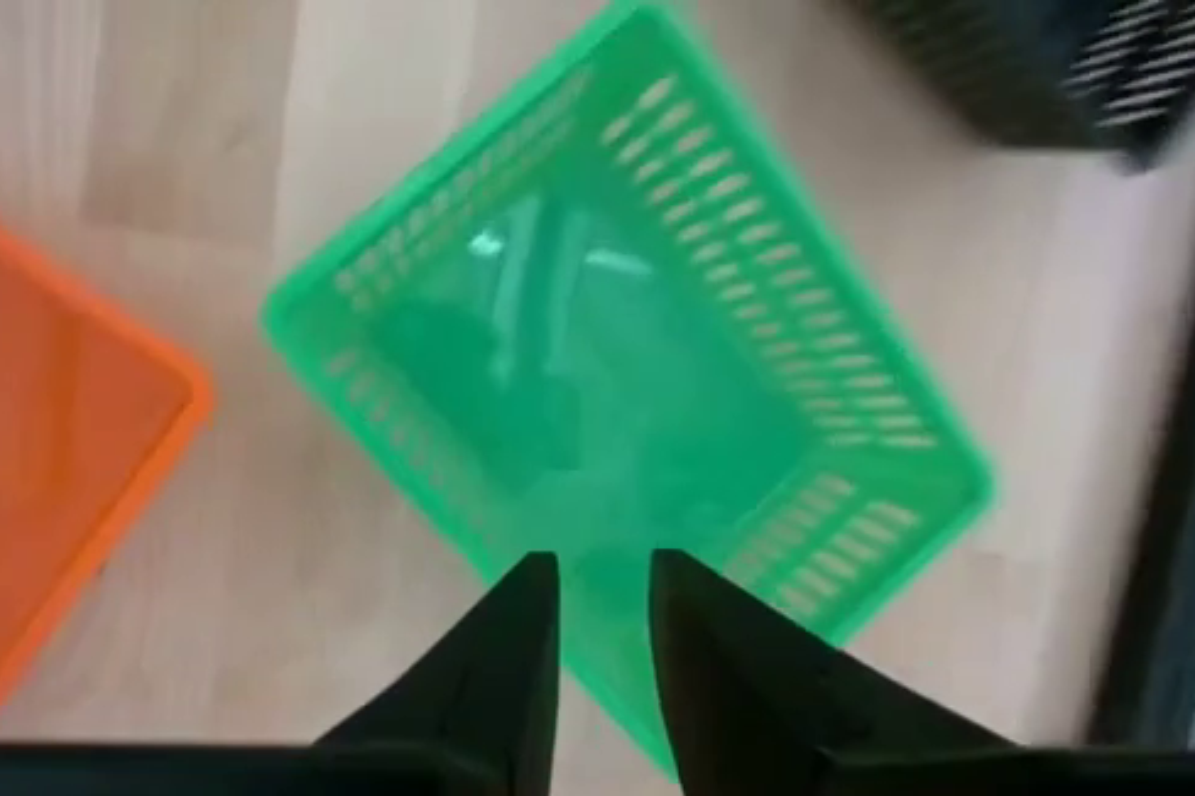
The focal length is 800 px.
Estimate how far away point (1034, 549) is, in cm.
26.4
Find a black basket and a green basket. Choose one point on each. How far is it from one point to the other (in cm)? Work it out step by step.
Black basket: at (1015, 77), depth ≈ 19.7 cm
Green basket: at (588, 334), depth ≈ 22.7 cm
Offset in the image plane ≈ 12.1 cm
Depth offset = 22.7 - 19.7 = 3.0 cm
Distance = sqrt(offset in the image plane^2 + depth offset^2) = sqrt(12.1^2 + 3.0^2) = 12.5 cm
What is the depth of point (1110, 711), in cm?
27.3
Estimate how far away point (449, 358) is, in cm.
22.1
